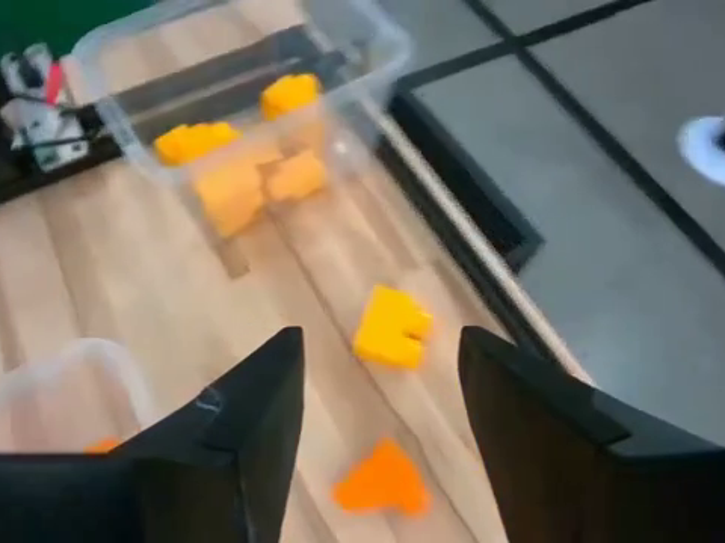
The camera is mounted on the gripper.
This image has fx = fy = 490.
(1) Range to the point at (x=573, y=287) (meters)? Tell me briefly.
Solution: Close to 1.44 metres.
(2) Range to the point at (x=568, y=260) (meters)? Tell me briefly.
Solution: Close to 1.48 metres.
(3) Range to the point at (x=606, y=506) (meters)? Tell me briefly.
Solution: Close to 0.06 metres.
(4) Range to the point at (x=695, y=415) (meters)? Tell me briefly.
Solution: Close to 1.30 metres.
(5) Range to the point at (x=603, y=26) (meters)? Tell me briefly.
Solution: Close to 1.96 metres.
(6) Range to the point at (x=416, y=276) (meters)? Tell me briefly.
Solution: Close to 0.50 metres.
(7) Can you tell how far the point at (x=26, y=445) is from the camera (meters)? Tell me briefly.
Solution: Around 0.41 metres.
